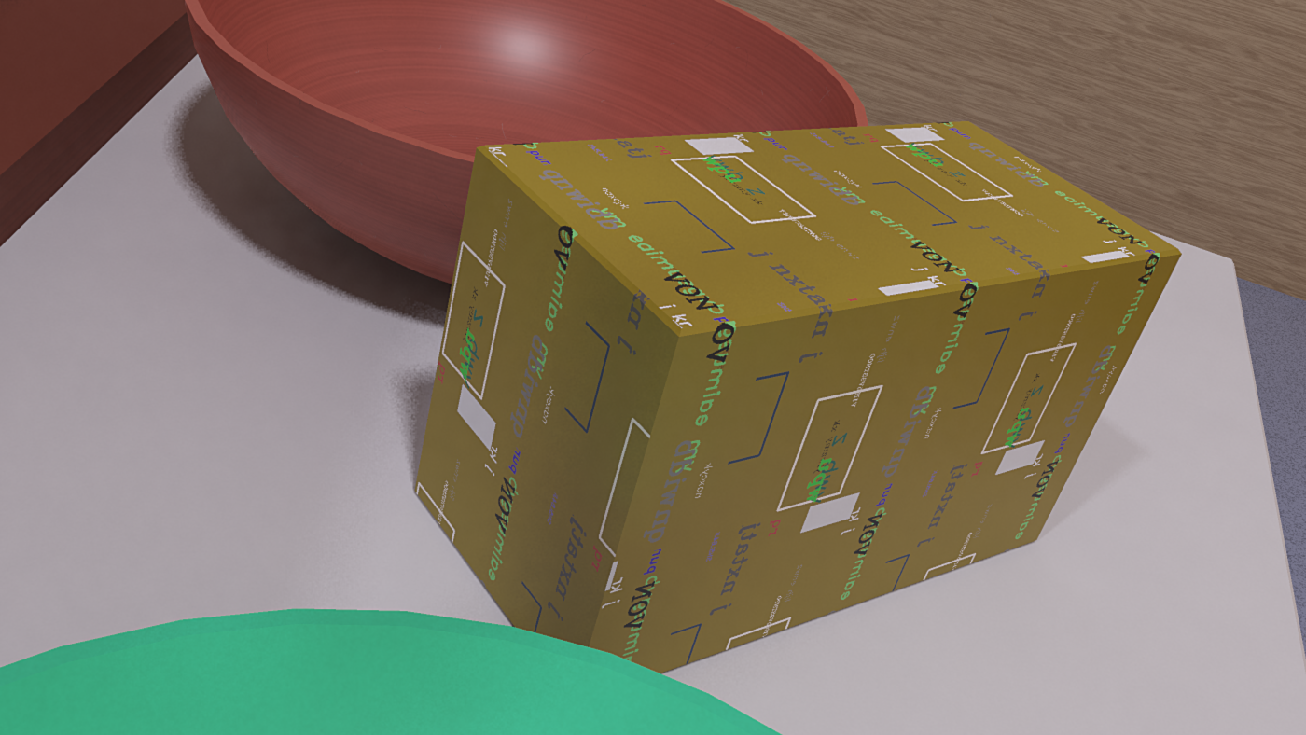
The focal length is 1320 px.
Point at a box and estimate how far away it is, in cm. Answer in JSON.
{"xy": [766, 372], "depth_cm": 20.3}
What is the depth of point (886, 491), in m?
0.25
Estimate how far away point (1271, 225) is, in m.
2.54
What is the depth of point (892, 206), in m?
0.24
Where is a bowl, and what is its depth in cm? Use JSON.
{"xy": [485, 94], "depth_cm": 41.1}
